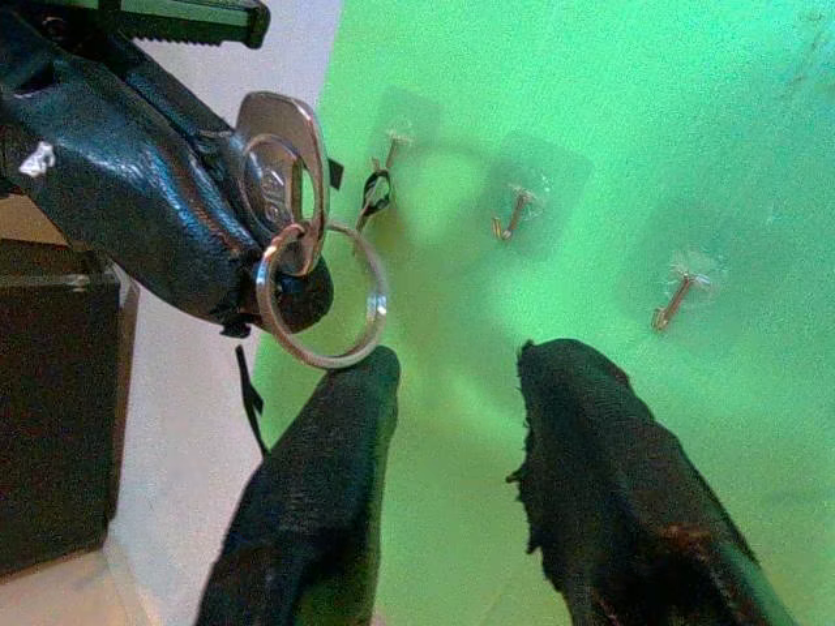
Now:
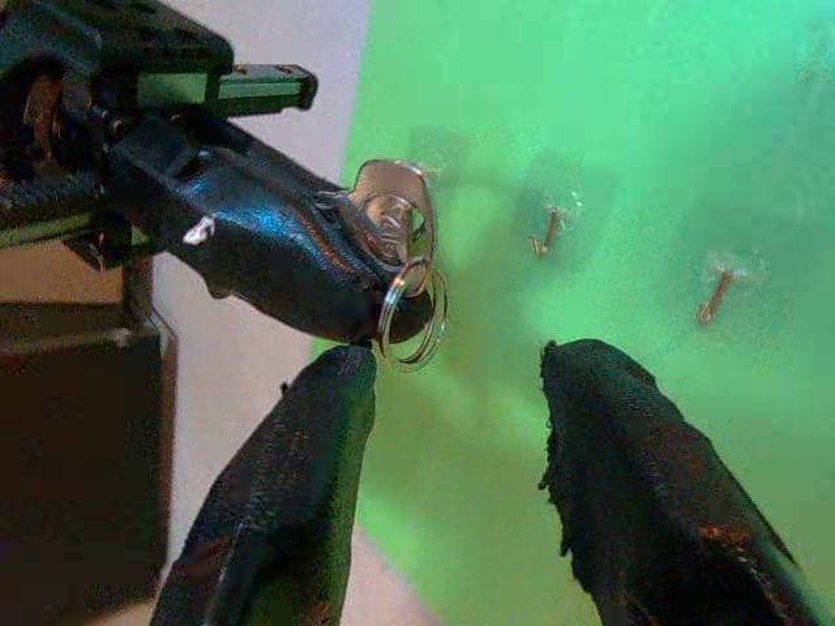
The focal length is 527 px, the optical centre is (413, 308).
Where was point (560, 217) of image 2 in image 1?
[526, 201]
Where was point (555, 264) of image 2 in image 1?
[517, 250]
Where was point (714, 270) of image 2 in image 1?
[676, 273]
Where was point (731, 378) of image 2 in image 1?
[680, 386]
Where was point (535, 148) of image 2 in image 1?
[508, 124]
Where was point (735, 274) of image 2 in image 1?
[696, 280]
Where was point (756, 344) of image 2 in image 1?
[709, 354]
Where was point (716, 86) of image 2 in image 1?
[700, 77]
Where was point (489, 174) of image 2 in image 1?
[459, 148]
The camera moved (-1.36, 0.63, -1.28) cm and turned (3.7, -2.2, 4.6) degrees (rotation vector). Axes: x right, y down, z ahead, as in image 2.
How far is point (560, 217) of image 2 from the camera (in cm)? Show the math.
Match in image 1: (526, 201)
Lens distortion: small
Corrected for the turn = (526, 201) rotated by (-3.7, 2.2, -4.6) degrees = (538, 226)
Parallax in x = 538 - 560 = -22 px
Pixels from centre = 538 - 413 = 125 px
Depth = (focal length × move right - pixels from centre × move ahead) / parallax = (527 × (-1.36) - 125 × (-1.28)) / (-22) = (-716.72 - (-160)) / (-22) = -556.72 / (-22) = 25.3 cm
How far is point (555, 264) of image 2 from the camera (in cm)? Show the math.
Match in image 1: (517, 250)
Lens distortion: small
Corrected for the turn = (517, 250) rotated by (-3.7, 2.2, -4.6) degrees = (534, 275)
Parallax in x = 534 - 555 = -21 px
Pixels from centre = 534 - 413 = 121 px
Depth = (focal length × move right - pixels from centre × move ahead) / parallax = (527 × (-1.36) - 121 × (-1.28)) / (-21) = (-716.72 - (-154.88)) / (-21) = -561.84 / (-21) = 26.8 cm
